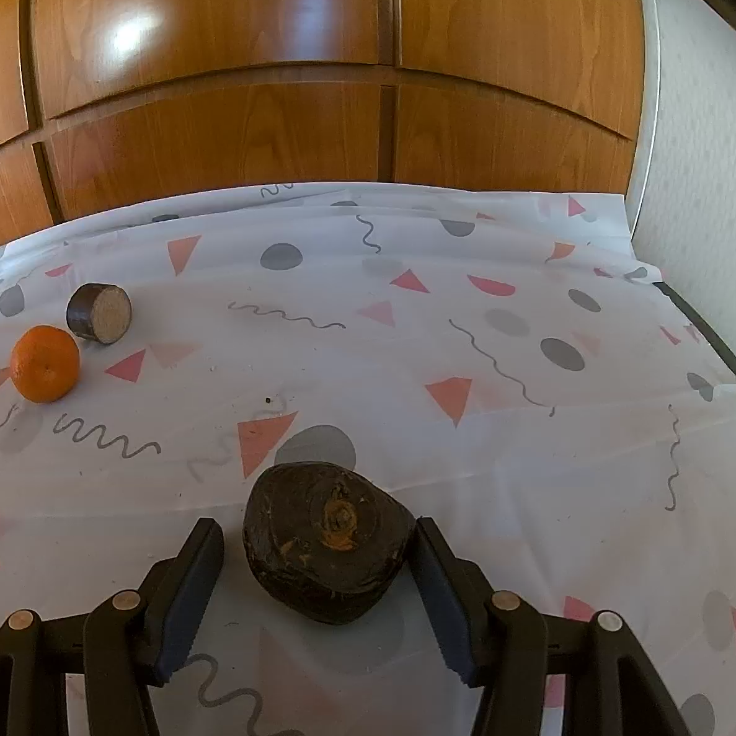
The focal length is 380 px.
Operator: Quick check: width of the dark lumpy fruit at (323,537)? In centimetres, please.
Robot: 4.6 centimetres
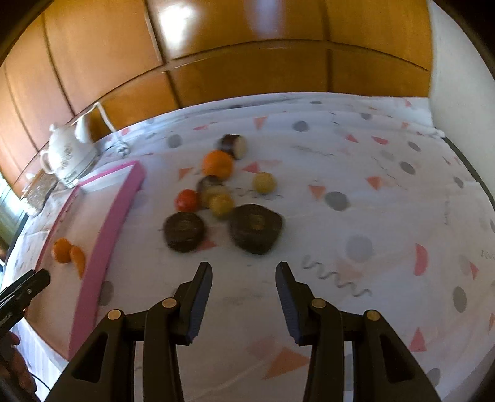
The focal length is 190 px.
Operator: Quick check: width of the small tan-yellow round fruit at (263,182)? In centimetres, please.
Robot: 2.6 centimetres
